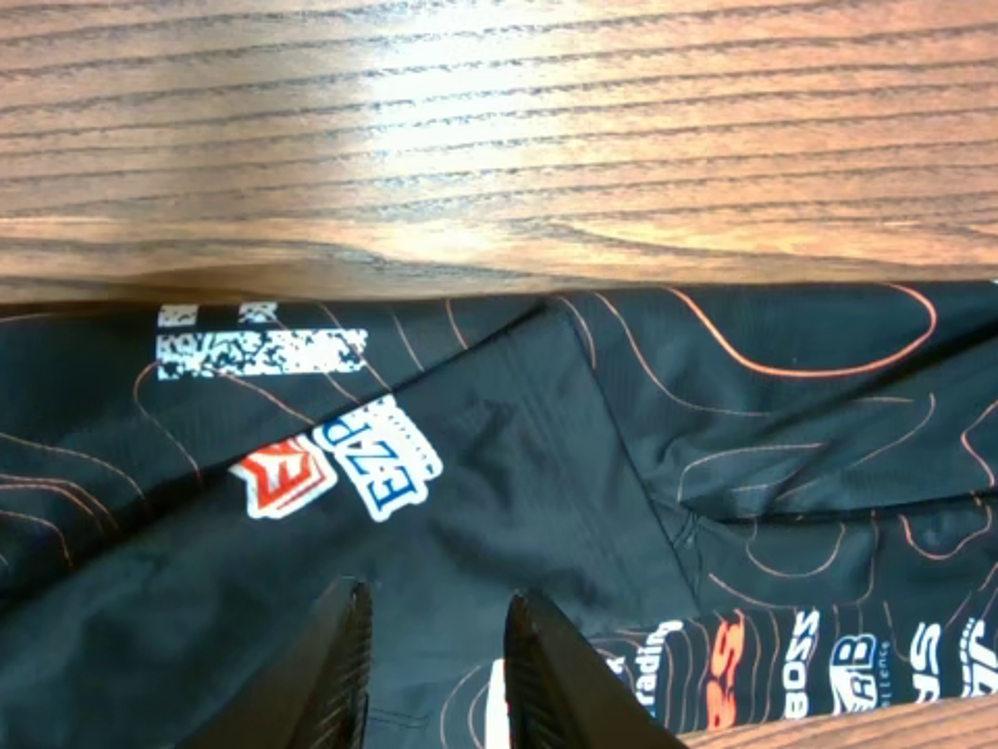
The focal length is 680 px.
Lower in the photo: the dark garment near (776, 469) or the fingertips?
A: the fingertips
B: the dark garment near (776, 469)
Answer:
A
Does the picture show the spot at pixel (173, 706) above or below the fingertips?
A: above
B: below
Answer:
B
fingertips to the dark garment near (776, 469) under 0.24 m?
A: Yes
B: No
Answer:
A
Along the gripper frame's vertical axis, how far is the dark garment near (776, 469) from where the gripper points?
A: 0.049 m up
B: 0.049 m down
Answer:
B
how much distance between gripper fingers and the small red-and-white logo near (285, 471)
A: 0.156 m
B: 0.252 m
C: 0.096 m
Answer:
C
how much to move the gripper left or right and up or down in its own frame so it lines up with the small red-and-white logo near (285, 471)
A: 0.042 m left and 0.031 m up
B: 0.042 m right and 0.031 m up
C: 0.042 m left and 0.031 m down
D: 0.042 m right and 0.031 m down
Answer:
C
